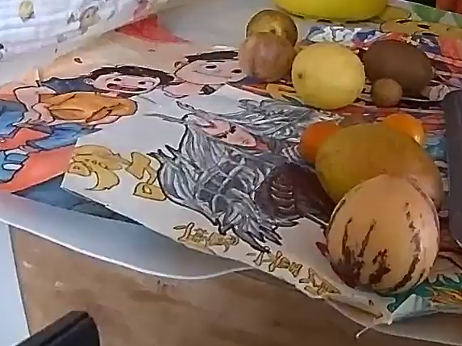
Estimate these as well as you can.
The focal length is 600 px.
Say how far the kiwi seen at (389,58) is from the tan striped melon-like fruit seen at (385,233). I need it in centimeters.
Approximately 30.2 cm.
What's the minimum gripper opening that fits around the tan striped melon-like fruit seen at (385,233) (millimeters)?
Approximately 50 mm.
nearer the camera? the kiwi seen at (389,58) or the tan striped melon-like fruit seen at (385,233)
The tan striped melon-like fruit.
